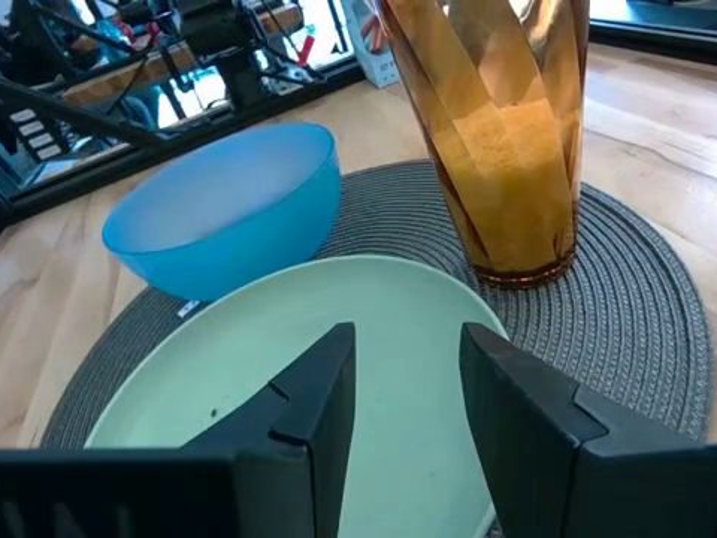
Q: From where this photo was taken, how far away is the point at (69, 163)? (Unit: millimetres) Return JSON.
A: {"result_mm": 664}
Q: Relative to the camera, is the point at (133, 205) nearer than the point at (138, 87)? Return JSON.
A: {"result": true}
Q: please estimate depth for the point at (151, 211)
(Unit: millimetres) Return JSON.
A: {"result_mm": 376}
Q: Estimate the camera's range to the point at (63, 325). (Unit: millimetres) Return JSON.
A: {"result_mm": 384}
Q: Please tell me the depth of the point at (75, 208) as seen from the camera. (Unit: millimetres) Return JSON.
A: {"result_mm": 600}
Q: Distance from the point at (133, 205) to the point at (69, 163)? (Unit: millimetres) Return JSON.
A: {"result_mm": 384}
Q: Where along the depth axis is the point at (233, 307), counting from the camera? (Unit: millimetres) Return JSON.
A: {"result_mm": 276}
